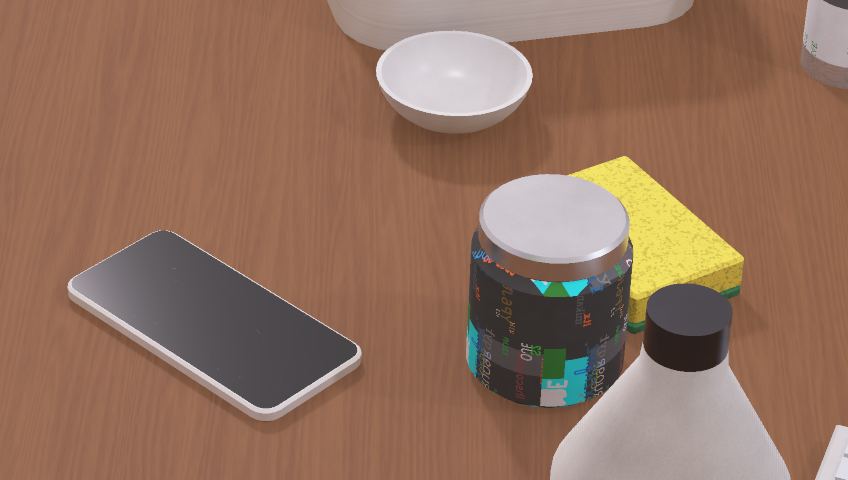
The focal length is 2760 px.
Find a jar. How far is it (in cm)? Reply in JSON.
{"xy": [549, 291], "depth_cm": 134.9}
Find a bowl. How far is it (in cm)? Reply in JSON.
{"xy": [454, 80], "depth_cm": 163.0}
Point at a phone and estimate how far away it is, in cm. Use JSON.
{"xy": [215, 325], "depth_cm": 143.1}
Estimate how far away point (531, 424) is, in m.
1.387
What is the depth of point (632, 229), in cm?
148.0
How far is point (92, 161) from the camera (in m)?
1.562
